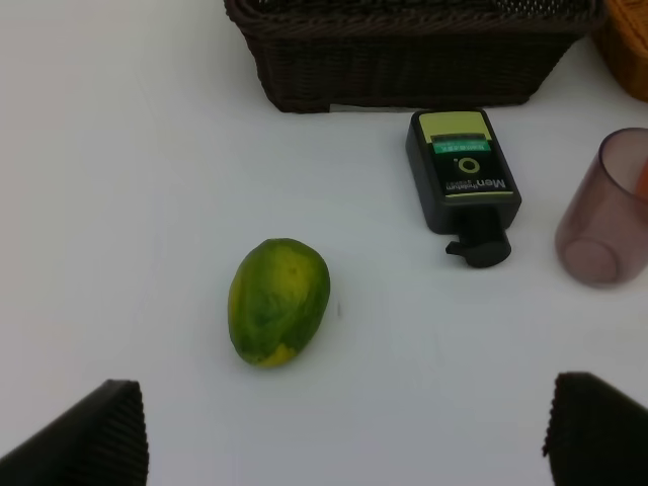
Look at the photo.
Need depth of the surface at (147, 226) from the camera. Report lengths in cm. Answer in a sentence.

The z-distance from the camera to the surface at (147, 226) is 44.9 centimetres.

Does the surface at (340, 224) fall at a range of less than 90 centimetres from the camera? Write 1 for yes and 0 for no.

1

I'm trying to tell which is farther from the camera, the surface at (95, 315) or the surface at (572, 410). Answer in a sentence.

Comparing the surface at (572, 410) and the surface at (95, 315), the more distant object is the surface at (95, 315).

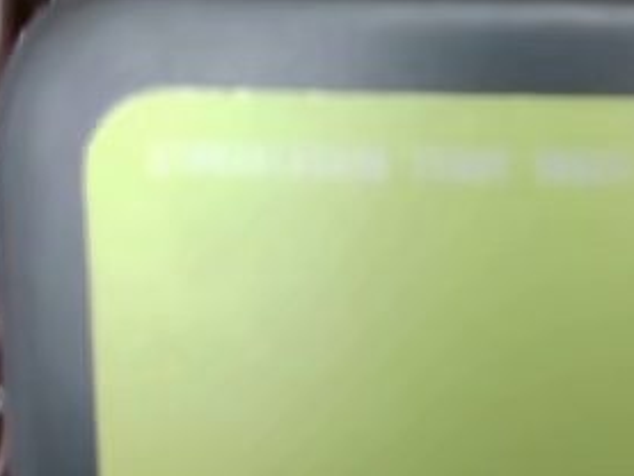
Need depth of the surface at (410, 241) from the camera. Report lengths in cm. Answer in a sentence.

The z-distance from the camera to the surface at (410, 241) is 7.6 centimetres.

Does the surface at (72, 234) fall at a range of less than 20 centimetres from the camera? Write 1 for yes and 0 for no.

1

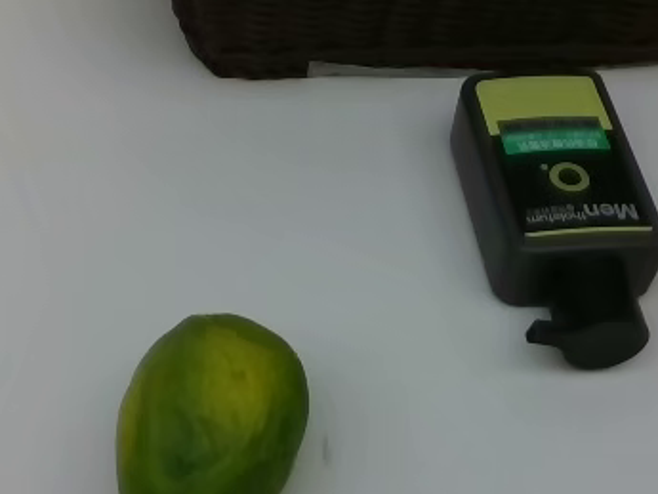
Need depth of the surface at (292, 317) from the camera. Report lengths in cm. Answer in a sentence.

The z-distance from the camera to the surface at (292, 317) is 45.3 centimetres.

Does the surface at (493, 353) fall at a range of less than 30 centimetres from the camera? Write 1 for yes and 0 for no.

0

